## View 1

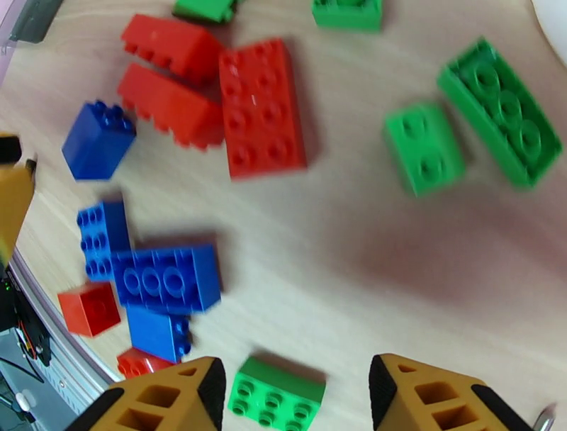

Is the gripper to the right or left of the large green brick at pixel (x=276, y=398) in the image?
Right.
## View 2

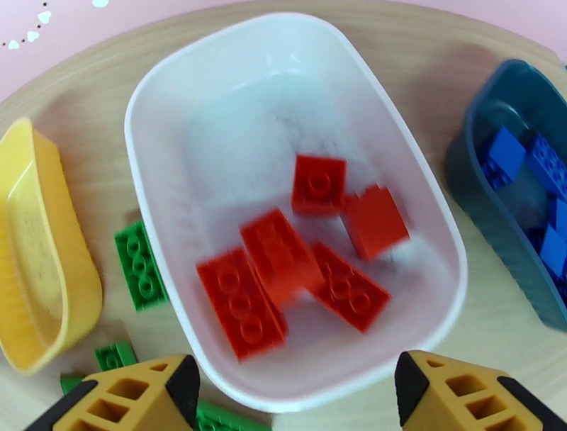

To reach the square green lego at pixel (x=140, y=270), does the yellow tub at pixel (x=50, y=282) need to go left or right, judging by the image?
Right.
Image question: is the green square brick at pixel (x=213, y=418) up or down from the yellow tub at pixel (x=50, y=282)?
Down.
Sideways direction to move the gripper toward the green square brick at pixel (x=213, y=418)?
Left.
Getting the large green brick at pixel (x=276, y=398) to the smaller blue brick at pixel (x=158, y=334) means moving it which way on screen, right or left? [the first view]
Left.
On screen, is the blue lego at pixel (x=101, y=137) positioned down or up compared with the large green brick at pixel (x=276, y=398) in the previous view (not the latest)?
Up.
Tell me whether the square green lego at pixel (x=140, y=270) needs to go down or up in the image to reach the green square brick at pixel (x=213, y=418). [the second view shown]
Down.
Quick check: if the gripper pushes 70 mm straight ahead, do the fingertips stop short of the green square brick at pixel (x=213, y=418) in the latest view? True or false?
False.
